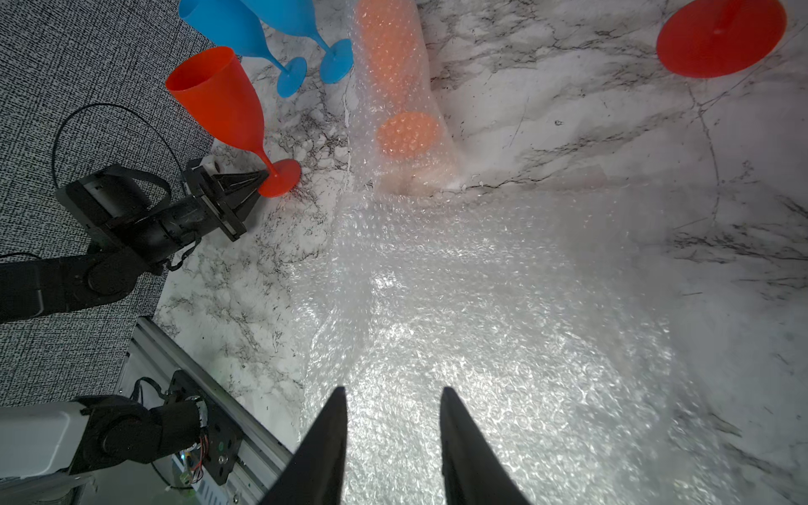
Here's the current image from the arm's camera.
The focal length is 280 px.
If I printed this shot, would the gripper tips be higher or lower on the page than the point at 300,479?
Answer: higher
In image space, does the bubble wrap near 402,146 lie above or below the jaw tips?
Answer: above
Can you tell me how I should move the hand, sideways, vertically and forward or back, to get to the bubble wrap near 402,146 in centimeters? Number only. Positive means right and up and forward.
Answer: [0.7, 4.3, 24.1]
